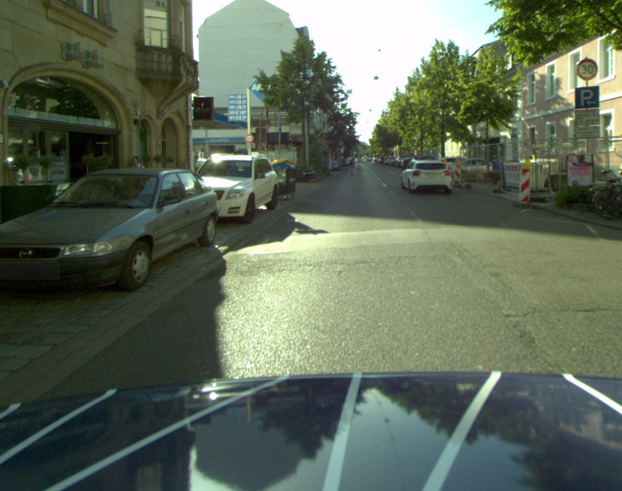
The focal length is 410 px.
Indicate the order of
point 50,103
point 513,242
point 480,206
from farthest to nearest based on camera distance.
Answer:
1. point 50,103
2. point 480,206
3. point 513,242

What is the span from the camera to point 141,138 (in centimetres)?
1438

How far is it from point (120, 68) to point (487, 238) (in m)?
11.3

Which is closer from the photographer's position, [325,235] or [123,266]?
[123,266]

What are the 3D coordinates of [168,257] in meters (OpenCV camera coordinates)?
(-1.95, 0.13, 6.20)

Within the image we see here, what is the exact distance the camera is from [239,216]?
380 inches

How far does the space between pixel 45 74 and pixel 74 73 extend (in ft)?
2.76

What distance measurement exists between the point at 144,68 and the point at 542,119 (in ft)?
80.3

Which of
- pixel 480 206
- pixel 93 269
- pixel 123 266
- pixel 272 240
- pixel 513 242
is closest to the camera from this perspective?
pixel 93 269

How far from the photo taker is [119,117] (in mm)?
12586

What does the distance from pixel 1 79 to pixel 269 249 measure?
6230 mm

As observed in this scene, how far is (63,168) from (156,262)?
680 cm

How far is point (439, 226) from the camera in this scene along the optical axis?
29.6 feet

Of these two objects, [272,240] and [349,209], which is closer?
[272,240]

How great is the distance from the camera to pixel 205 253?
7628 millimetres

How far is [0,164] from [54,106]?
791 cm

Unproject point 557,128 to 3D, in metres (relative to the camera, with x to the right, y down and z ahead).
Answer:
(15.53, -7.13, 23.19)

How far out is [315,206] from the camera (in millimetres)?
14540

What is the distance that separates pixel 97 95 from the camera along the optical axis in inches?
455

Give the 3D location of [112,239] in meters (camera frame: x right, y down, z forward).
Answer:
(-2.17, -0.11, 4.92)

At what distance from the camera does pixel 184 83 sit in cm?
1380

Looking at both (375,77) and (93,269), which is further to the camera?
(375,77)

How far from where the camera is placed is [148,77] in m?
13.1
